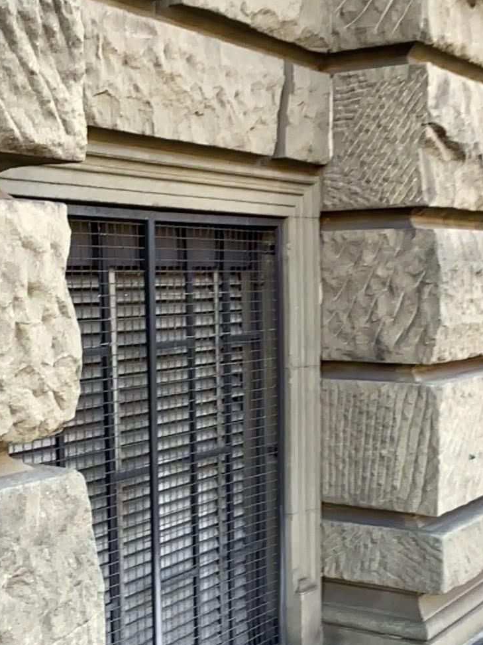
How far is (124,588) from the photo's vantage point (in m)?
2.95

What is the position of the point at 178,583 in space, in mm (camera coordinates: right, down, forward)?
(-191, 791, 3166)

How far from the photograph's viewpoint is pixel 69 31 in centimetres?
191

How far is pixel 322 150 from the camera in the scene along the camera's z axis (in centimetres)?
350

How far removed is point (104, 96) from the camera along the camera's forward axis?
8.29 feet

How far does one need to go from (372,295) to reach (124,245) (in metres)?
0.98

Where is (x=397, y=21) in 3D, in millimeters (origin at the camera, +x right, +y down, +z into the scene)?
(511, -981, 3521)

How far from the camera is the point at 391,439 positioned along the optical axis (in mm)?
3494

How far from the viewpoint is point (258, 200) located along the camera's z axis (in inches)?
130

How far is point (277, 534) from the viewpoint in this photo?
3.61 meters

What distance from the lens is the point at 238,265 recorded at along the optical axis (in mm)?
3418

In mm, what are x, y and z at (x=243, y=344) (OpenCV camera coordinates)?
(6, 74, 3452)

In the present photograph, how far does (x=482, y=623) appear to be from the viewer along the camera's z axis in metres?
3.72
